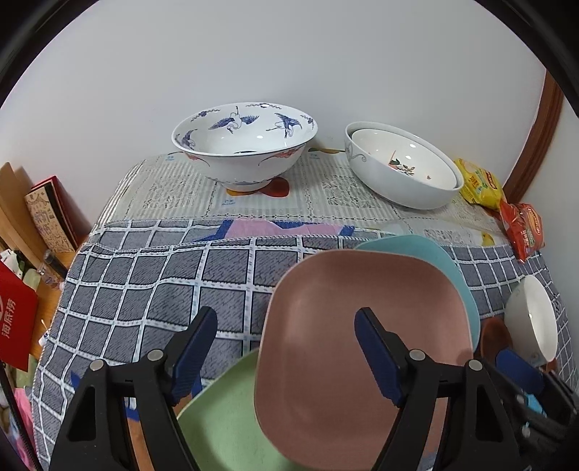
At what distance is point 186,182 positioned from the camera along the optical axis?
286 mm

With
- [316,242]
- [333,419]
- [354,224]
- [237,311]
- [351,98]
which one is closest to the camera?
[333,419]

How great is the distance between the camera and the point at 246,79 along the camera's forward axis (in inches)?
10.51

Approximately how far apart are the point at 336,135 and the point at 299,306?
0.329 metres

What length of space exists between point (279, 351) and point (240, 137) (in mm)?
307

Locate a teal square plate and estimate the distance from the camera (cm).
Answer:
(433, 254), 20.3 cm

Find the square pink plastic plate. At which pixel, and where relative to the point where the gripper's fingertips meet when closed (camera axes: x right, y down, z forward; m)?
[334,350], offset (0.034, 0.032, 0.008)

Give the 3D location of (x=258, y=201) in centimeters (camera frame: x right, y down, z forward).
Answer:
(-3.3, -6.2, 26.8)

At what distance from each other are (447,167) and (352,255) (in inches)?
11.50

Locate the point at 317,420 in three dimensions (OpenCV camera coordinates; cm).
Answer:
(2.0, 10.4, 10.9)

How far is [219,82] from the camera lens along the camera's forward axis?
0.263 metres

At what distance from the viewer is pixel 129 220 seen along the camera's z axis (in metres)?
0.228

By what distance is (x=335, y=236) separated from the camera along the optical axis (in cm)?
21.7

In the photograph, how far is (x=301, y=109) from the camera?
0.315 m

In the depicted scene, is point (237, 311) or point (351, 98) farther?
point (351, 98)

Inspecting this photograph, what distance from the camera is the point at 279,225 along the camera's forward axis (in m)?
0.228

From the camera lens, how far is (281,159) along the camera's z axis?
0.218 m

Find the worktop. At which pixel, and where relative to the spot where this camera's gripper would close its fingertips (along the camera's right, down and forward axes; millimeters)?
(151, 290), offset (-120, -1, 41)

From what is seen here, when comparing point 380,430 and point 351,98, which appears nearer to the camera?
point 380,430

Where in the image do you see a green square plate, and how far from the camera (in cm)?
(224, 417), 12.1 cm

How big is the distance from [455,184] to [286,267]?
10.93 inches
